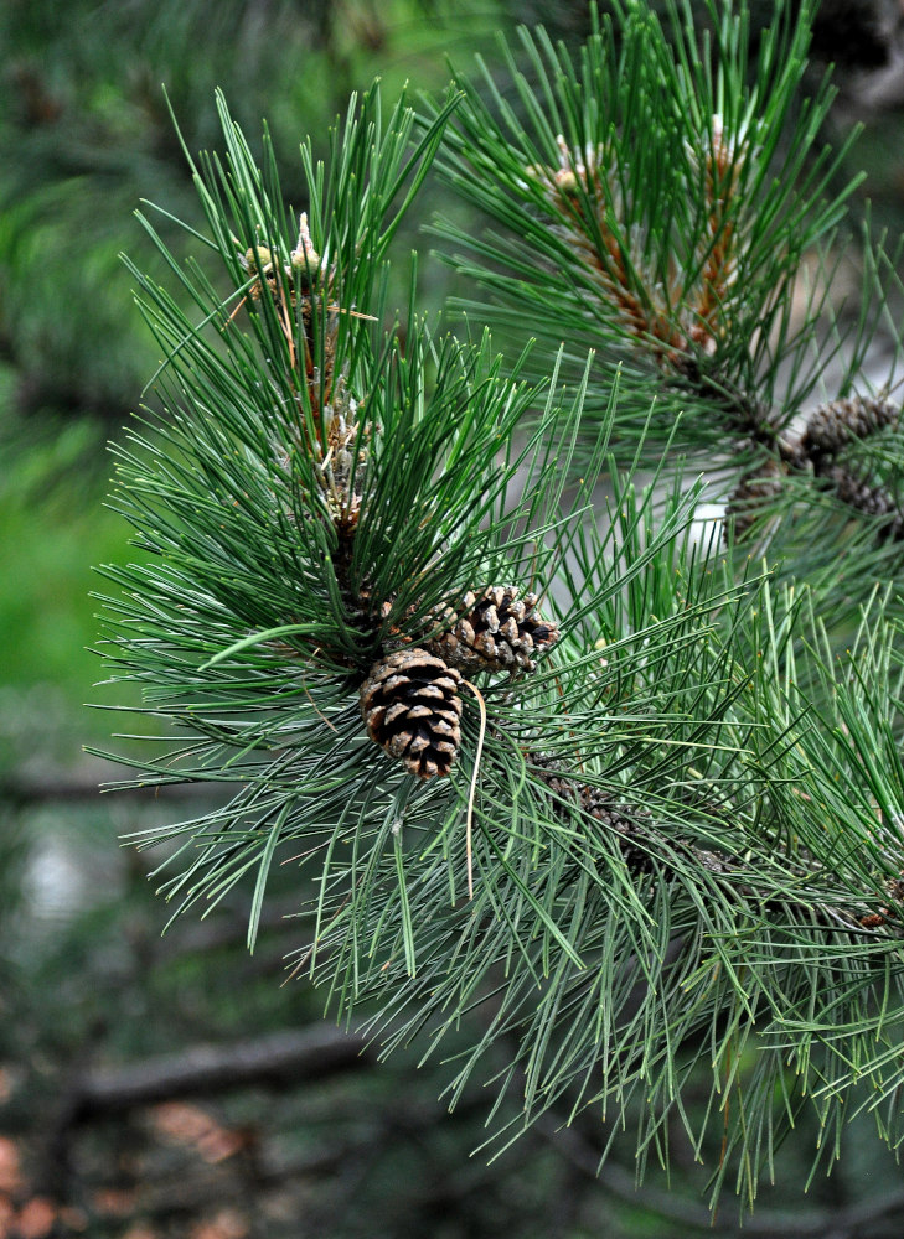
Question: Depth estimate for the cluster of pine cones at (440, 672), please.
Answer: 25.6 in

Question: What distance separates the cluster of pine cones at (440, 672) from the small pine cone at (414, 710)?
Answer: 1.0 in

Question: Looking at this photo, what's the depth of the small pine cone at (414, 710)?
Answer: 24.9 in

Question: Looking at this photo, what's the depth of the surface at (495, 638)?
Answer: 26.0 in

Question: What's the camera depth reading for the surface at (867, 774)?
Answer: 26.3 in

